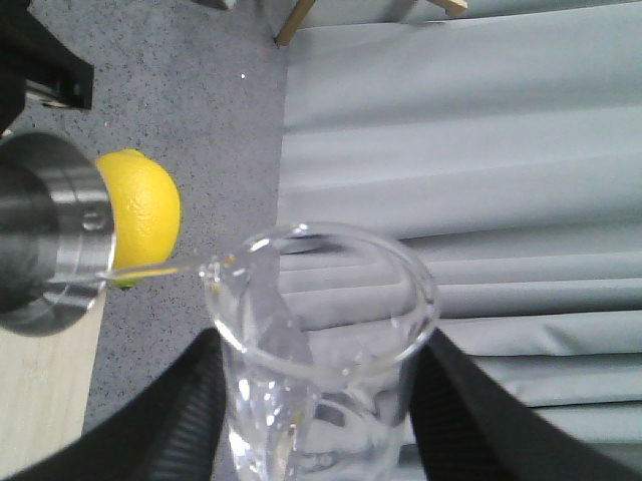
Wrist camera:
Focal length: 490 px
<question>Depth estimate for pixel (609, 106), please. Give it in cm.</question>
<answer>66.4 cm</answer>
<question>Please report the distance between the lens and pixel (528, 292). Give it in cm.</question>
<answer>55.9 cm</answer>
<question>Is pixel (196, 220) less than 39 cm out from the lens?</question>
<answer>no</answer>
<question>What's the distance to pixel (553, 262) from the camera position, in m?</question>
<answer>0.564 m</answer>
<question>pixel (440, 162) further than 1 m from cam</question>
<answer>no</answer>
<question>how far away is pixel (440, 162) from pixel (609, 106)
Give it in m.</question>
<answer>0.234 m</answer>
